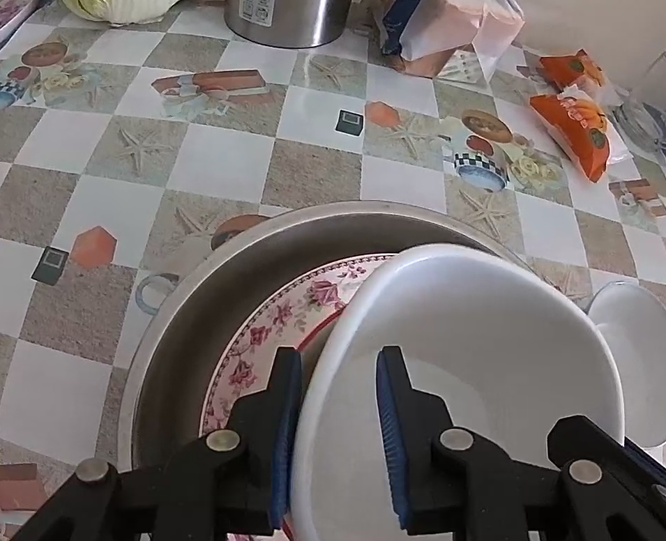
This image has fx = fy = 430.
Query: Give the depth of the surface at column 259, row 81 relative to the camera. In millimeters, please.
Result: 334
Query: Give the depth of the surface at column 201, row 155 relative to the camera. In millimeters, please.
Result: 288
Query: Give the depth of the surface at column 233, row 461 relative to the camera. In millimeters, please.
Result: 76
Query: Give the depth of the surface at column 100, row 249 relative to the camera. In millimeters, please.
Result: 242
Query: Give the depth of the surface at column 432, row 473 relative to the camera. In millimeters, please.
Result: 75
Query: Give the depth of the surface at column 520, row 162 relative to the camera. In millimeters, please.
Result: 353
